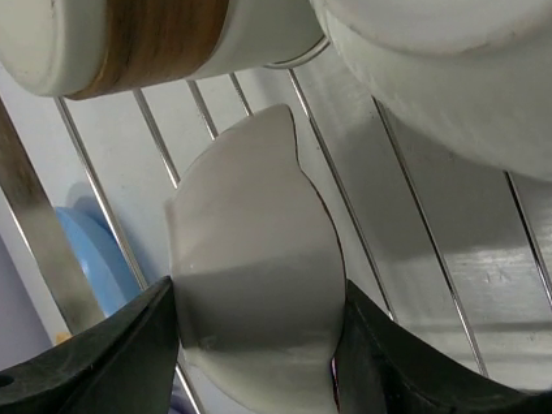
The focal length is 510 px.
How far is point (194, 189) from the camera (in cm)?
14.2
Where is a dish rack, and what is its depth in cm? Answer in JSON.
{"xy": [538, 283], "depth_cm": 16.5}
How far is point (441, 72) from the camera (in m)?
0.077
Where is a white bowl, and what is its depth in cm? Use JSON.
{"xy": [257, 257], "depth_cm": 13.1}
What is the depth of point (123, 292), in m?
0.395
